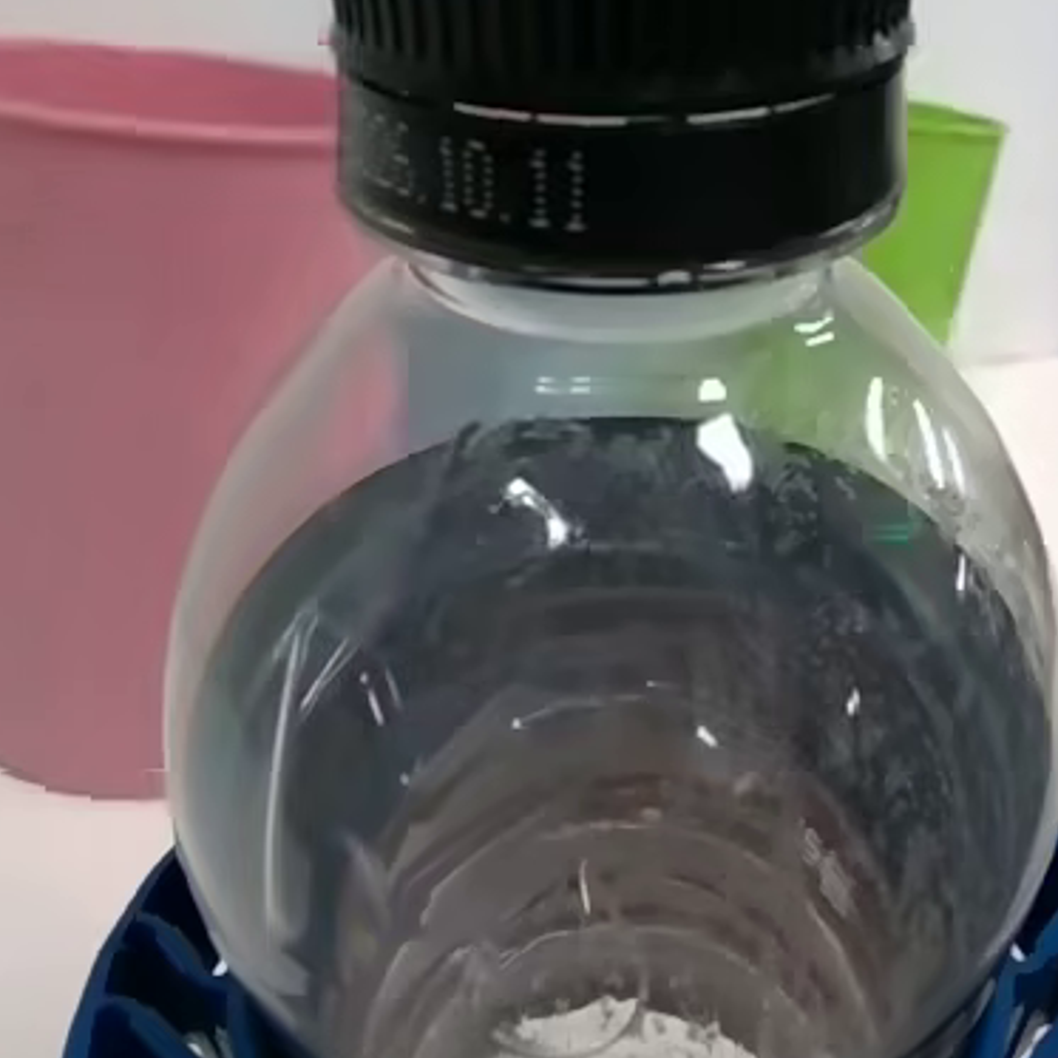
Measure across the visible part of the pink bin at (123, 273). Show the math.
Actual span ≈ 26.5 cm
Opposite edges: (160, 52), (160, 789)
Span in pixels = 789 − 52 = 737 px
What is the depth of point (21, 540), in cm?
33.2
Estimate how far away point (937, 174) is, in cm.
58.7
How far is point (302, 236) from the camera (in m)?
0.313
